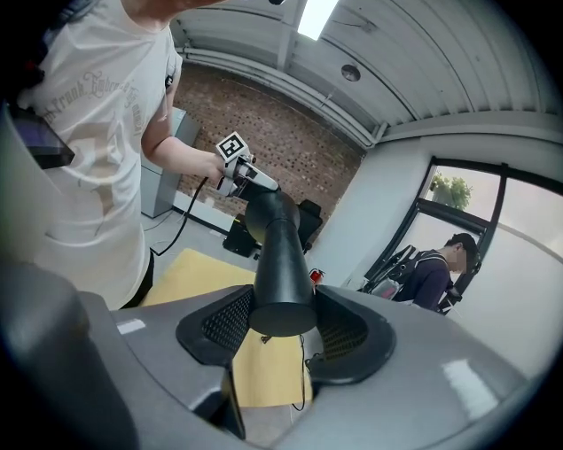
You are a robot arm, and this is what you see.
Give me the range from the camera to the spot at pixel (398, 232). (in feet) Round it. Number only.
4

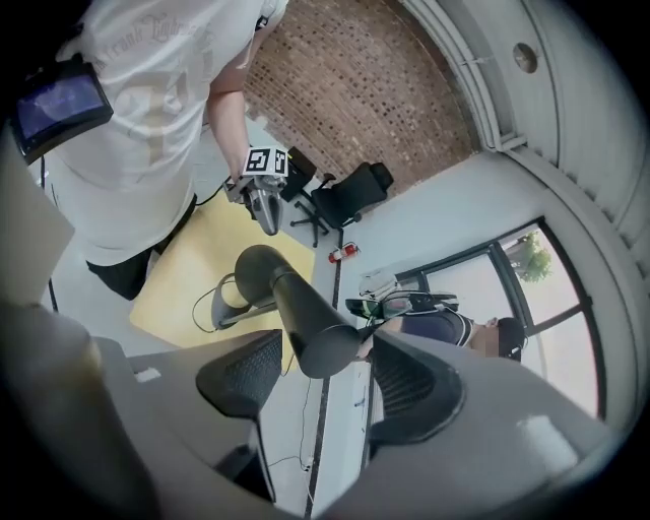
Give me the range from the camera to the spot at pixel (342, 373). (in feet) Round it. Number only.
4

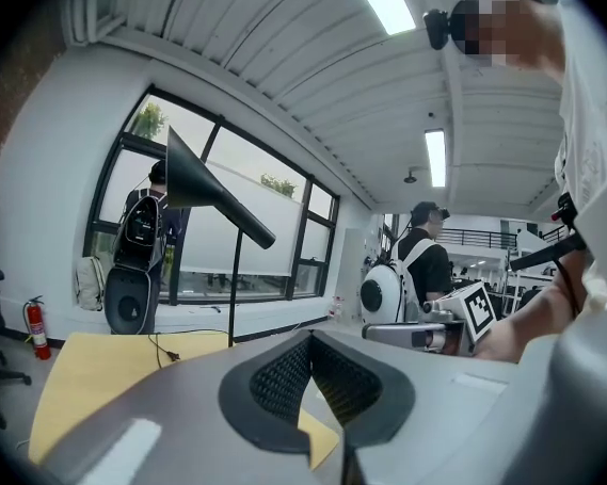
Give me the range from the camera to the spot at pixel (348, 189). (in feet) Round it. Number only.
10

